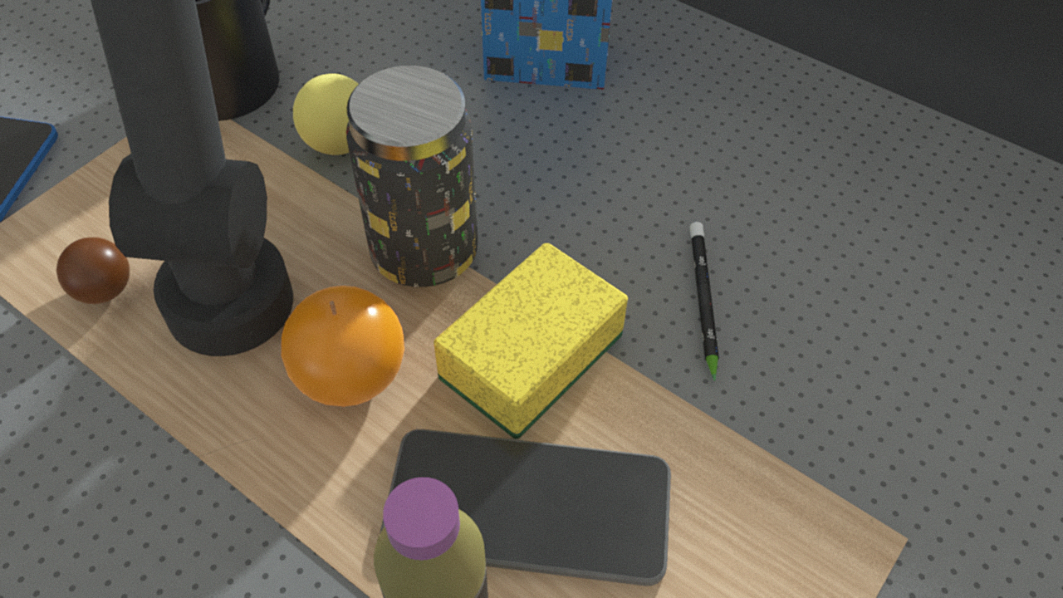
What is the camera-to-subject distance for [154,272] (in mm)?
638

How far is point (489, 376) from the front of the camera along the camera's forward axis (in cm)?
54.3

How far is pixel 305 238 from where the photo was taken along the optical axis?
0.66 m

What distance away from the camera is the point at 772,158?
27.89 inches

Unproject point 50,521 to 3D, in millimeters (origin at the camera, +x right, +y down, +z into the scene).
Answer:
(-268, 124, 534)

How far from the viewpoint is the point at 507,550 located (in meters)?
0.52

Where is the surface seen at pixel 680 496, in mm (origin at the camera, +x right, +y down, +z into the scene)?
(85, 112, 544)

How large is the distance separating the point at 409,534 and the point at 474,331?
0.20 m

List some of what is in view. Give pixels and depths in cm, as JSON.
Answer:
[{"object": "ball", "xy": [92, 270], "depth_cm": 59.1}]

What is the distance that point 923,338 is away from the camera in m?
0.61

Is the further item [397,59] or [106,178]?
[397,59]

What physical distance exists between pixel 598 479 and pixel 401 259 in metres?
0.18

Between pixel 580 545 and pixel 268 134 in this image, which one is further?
pixel 268 134

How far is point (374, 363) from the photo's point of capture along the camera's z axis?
538 mm

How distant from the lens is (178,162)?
1.639 ft

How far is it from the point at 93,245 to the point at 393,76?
218 mm

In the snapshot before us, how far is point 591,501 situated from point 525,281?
0.454 ft

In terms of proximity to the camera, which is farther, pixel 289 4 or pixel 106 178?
pixel 289 4
